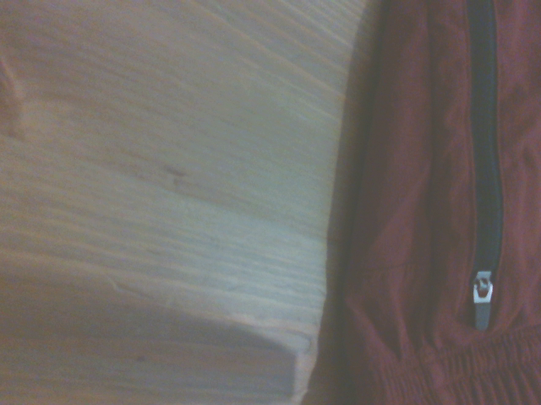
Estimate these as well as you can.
Between the surface at (345, 69) and the dark zipped pocket slit located at (484, 152), what's the distance in m? Digits only.
0.06
Estimate how far from the lens the surface at (339, 288) is. Report lengths in m. Digits only.
0.18
Camera-to-dark zipped pocket slit located at (484, 152) range in m? Digits only.
0.18
What's the distance to the surface at (262, 78) from the camera position in m? Digits only.
0.16
